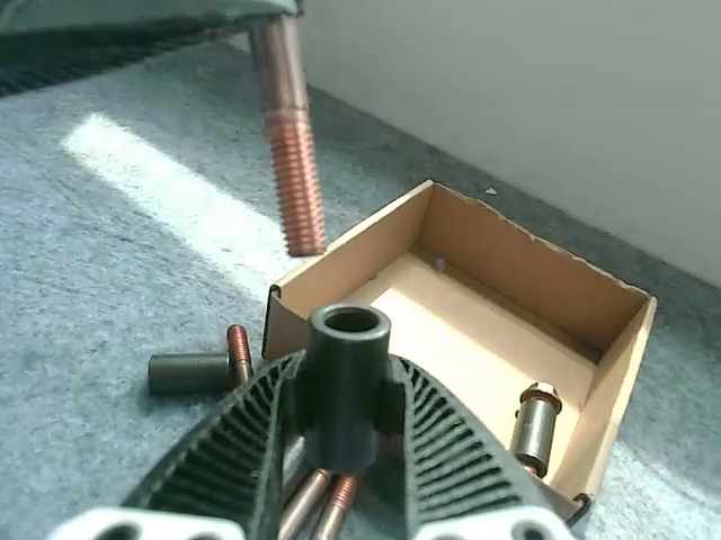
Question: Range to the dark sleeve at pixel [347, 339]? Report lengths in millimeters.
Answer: Close to 102 millimeters.

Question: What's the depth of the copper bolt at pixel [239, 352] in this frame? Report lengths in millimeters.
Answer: The camera is 248 millimeters from the copper bolt at pixel [239, 352].

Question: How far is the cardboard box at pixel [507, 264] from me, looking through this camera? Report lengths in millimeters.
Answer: It's 328 millimeters away.

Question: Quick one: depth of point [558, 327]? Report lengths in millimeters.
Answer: It's roughly 326 millimeters from the lens.

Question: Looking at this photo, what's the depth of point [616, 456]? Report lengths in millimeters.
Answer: I'd estimate 261 millimeters.

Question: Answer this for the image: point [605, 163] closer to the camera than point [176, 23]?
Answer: no

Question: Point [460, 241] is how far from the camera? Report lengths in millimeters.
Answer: Point [460, 241] sits about 340 millimeters away.

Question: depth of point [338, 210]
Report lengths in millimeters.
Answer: Roughly 378 millimeters from the viewpoint.

